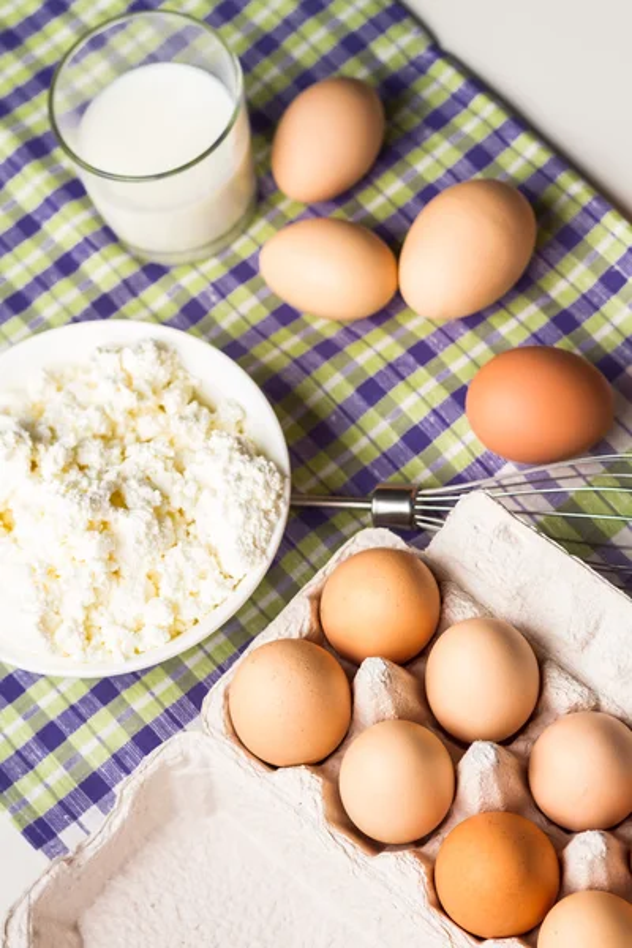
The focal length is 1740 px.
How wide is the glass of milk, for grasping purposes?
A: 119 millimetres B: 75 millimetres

B

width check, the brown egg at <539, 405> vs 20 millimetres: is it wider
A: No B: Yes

B

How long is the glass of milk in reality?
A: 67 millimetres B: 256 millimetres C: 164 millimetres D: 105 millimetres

D

